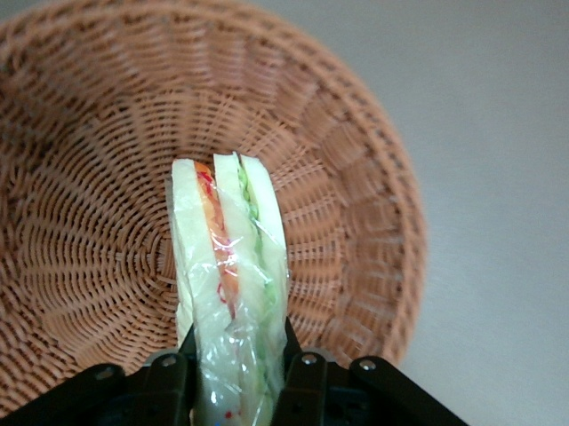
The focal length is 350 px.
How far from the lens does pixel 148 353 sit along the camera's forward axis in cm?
23.5

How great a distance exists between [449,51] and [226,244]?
0.687 feet

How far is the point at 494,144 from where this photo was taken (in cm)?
24.7

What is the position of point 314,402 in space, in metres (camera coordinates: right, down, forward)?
(0.007, 0.048, 0.089)

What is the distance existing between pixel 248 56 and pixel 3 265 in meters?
0.20

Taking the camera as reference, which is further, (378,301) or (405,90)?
(405,90)

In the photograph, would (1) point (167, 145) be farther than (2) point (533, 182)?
No

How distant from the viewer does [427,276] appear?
25.7 centimetres

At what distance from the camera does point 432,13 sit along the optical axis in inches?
9.14

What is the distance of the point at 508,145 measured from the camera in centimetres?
24.8

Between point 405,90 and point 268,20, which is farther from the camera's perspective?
point 405,90

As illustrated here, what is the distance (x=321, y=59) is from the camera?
0.18 m

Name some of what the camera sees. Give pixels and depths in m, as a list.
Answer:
- sandwich (231,266): 0.137 m

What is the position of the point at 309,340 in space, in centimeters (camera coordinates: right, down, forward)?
(1.6, 8.7, 24.5)

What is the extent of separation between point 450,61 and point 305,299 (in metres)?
0.19

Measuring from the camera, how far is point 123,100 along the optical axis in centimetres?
21.6

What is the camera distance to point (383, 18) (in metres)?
0.23

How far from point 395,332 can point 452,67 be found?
0.18m
